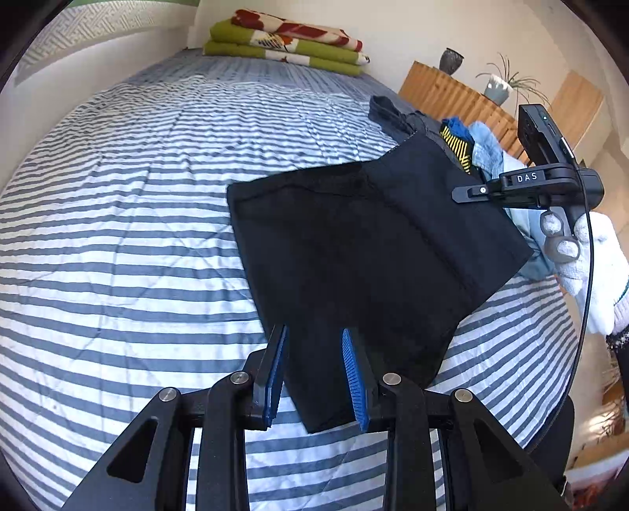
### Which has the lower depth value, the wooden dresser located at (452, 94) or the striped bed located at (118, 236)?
The striped bed

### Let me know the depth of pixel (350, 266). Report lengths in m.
0.242 m

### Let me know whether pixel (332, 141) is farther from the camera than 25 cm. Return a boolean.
True

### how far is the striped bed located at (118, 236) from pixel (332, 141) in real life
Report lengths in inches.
15.2 in

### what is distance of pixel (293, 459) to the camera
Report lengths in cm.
13.7 cm

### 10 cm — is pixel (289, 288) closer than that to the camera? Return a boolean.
False

